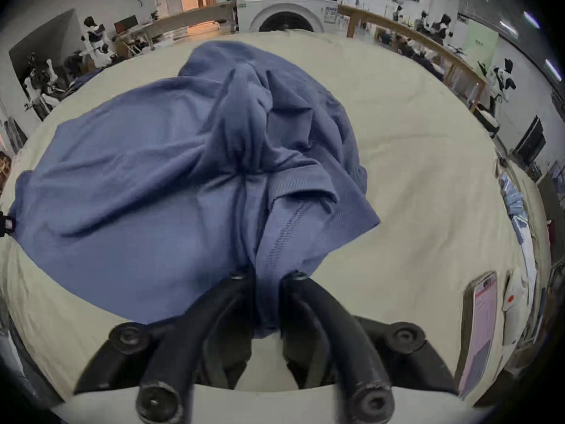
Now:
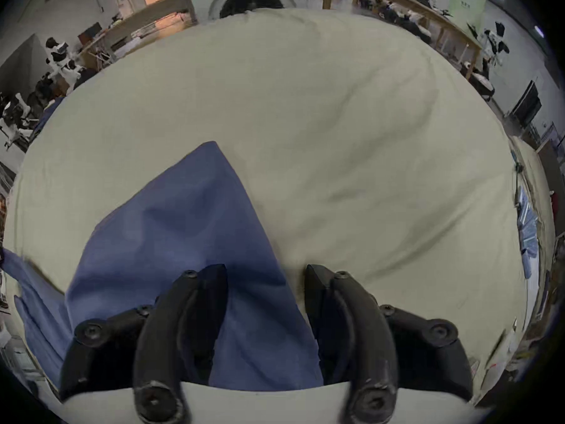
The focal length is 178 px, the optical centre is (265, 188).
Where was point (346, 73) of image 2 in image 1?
[358, 73]
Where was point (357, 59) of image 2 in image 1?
[366, 68]
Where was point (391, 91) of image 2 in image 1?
[386, 85]
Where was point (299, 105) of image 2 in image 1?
[330, 80]
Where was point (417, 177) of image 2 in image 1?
[400, 119]
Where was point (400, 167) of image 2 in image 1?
[388, 112]
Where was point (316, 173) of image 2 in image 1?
[341, 103]
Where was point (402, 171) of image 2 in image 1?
[389, 114]
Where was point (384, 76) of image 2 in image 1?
[383, 78]
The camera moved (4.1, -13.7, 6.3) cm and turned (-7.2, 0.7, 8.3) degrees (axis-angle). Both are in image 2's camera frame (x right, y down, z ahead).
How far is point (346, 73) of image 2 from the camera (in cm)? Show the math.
Match in image 1: (358, 73)
Lens distortion: too large to triangulate
Depth: about 17.2 cm
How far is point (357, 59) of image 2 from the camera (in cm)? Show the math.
Match in image 1: (366, 68)
Lens distortion: too large to triangulate
Depth: about 18.8 cm
